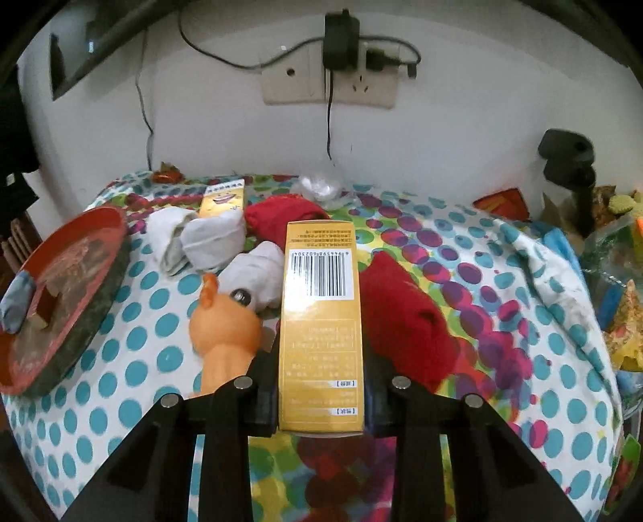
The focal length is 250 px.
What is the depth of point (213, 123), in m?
0.308
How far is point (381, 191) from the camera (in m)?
0.315
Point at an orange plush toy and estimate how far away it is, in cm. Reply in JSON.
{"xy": [224, 330], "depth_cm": 12.2}
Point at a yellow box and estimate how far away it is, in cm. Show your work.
Pixel: (320, 347)
Endpoints: (280, 327), (360, 327)
Span in pixels = 360 - 280 = 80 px
True span ~ 2.9 cm
Distance = focal length * true span / span in pixels = 250 * 2.9 / 80 = 9.1 cm
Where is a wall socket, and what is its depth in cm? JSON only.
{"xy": [360, 87], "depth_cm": 23.1}
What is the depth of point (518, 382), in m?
0.113
